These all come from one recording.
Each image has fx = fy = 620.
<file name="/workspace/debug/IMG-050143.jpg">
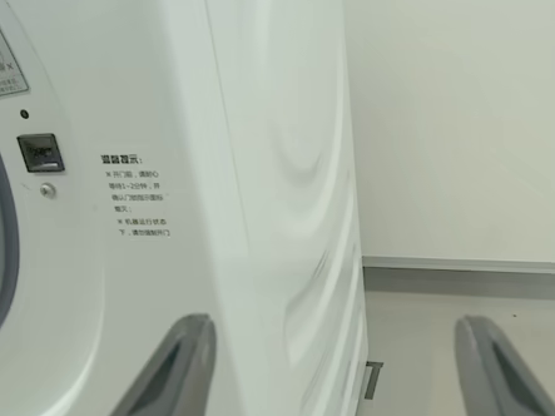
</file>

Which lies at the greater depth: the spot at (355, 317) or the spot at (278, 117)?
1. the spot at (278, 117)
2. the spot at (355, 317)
2
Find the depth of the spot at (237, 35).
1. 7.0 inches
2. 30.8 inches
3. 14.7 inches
3
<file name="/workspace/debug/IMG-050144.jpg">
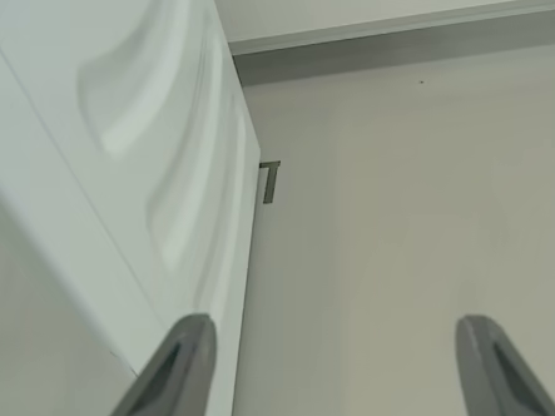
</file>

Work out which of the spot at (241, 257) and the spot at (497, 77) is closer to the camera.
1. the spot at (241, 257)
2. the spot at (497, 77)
1
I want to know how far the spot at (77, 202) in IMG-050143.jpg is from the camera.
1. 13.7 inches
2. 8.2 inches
1
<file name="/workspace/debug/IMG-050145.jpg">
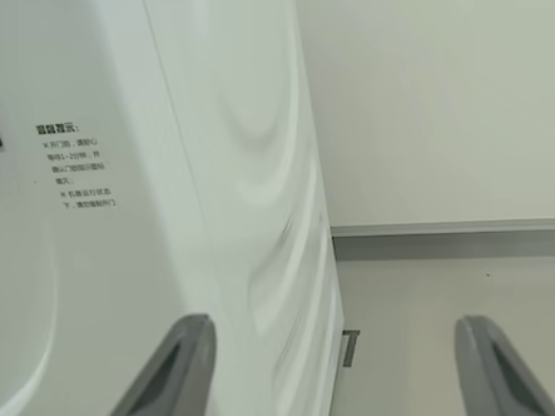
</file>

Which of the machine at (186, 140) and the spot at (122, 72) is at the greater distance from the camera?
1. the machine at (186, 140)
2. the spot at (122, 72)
1
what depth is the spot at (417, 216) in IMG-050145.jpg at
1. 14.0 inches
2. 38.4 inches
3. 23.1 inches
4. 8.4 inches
2
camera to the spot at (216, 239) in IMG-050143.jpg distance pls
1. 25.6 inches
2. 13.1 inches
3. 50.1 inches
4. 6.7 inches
2
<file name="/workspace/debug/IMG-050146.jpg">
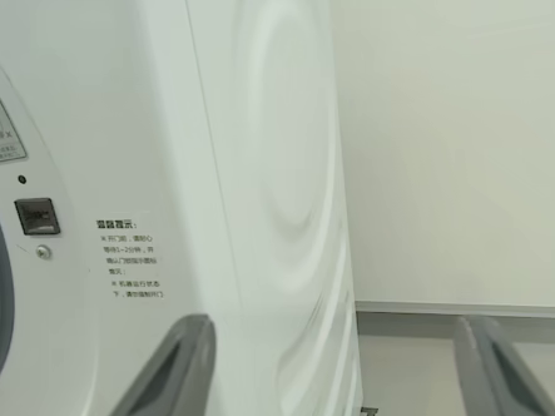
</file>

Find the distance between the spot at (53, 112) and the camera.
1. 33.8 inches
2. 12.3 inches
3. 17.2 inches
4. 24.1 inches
2
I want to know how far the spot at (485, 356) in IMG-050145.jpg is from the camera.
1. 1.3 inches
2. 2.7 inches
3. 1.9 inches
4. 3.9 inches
4
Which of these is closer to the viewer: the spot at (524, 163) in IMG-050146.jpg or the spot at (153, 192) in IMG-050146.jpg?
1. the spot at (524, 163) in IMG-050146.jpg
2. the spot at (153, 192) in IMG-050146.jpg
2
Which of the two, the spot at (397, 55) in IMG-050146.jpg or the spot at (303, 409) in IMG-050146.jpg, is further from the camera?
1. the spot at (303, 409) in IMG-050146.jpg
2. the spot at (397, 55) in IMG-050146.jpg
2
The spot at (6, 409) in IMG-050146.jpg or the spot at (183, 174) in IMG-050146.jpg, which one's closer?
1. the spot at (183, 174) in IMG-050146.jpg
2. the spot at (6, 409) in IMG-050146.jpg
1
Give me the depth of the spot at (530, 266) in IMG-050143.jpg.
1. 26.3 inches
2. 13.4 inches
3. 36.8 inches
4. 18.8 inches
3
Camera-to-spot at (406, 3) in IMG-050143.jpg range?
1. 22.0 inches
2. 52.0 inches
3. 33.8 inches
3
